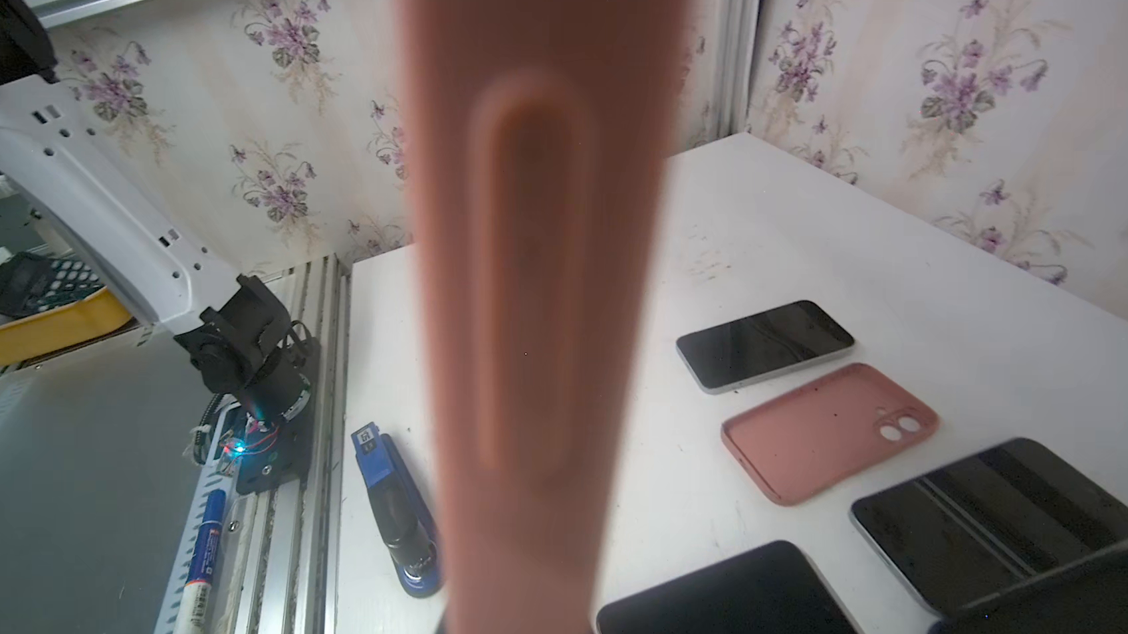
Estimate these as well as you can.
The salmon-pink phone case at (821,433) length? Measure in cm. 15.4 cm
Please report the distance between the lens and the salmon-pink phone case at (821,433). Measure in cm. 36.6 cm
